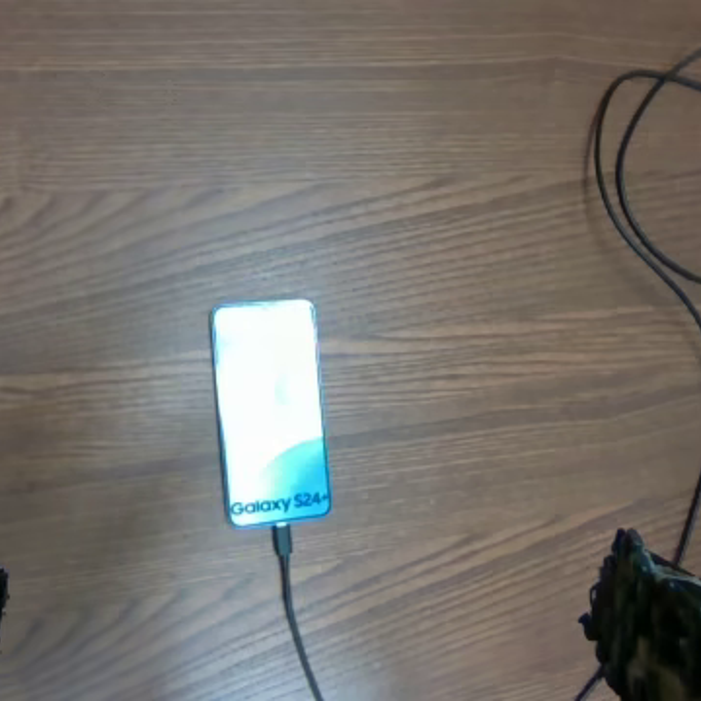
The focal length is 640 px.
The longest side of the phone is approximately 15.7 cm.
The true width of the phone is 7.4 cm.
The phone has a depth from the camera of 45.6 cm.
